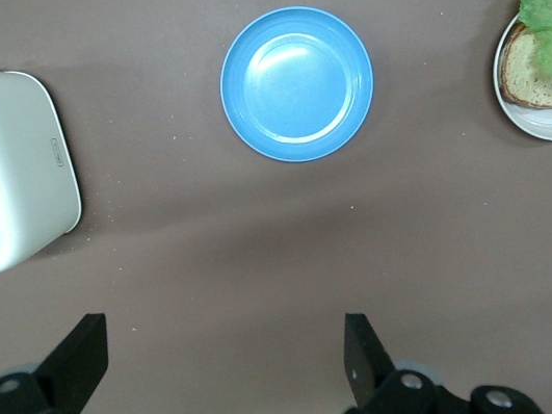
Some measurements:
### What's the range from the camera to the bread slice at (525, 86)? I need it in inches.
It's roughly 20.5 in from the lens.

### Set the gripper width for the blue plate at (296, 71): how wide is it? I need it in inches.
7.8 in or so.

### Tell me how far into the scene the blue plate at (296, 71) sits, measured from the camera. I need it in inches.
About 21.1 in from the camera.

